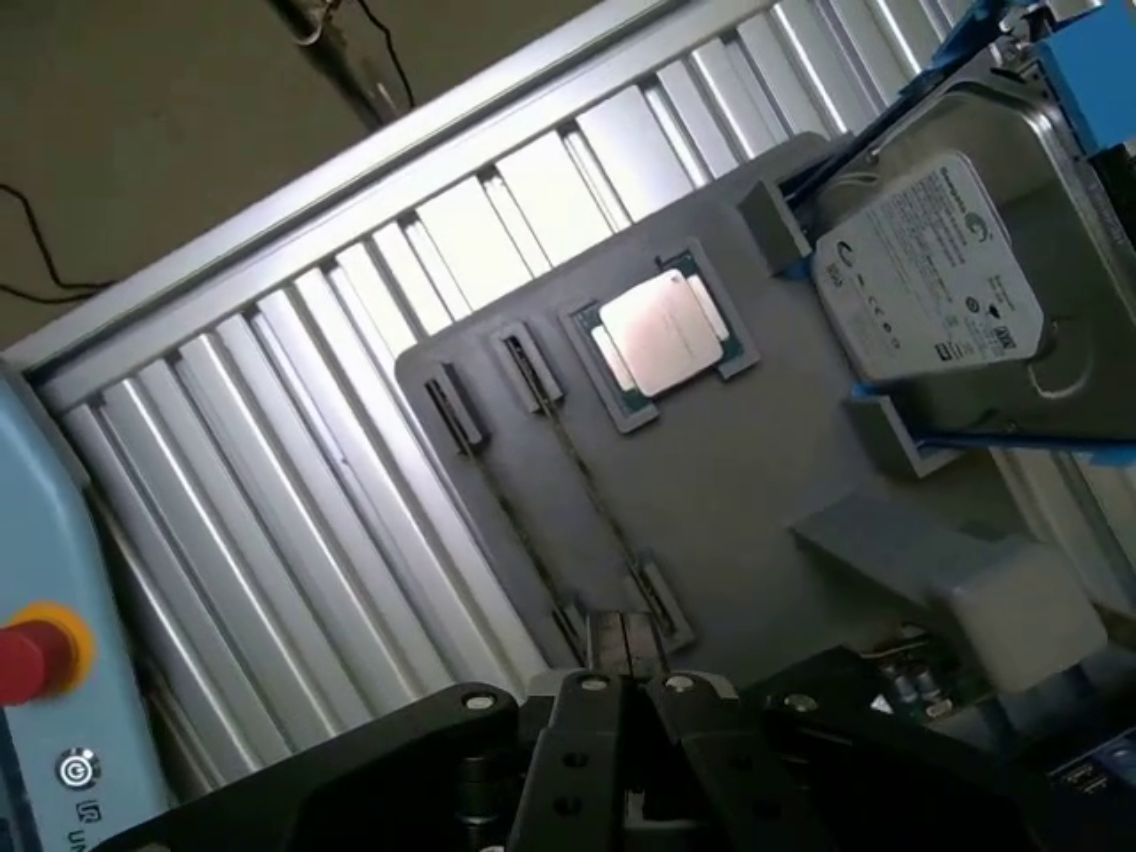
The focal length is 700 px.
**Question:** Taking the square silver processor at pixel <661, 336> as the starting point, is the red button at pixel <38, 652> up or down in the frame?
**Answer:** down

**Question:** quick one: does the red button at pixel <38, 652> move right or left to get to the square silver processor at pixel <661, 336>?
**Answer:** right

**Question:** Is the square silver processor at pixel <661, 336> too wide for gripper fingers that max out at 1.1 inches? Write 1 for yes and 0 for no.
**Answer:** 1

